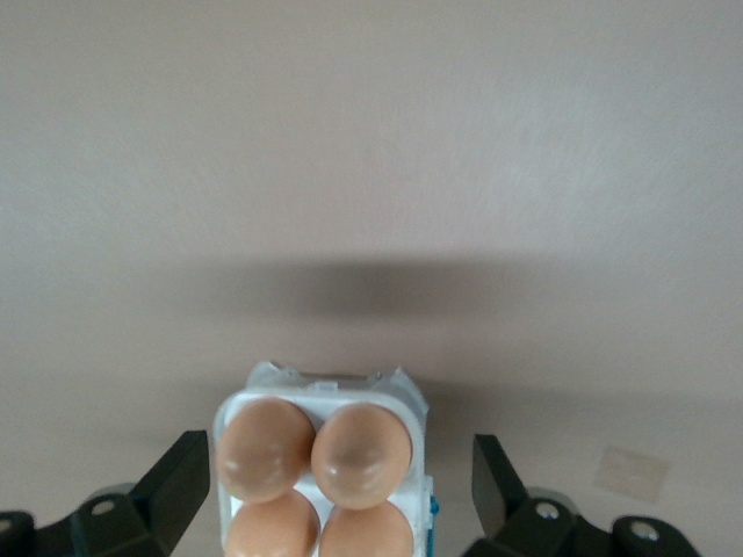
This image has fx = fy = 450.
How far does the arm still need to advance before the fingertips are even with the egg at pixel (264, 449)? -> around 2 cm
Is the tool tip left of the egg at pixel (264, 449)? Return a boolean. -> false
